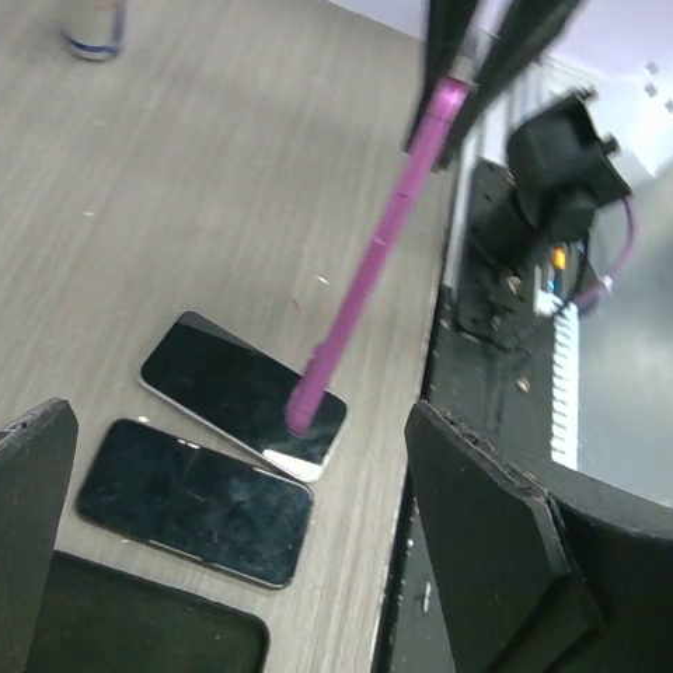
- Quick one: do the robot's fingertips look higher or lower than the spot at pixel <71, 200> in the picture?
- Lower.
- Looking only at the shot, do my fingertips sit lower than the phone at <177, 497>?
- No.
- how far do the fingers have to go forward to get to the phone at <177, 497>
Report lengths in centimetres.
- Approximately 9.2 centimetres.
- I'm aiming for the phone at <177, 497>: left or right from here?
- Left.
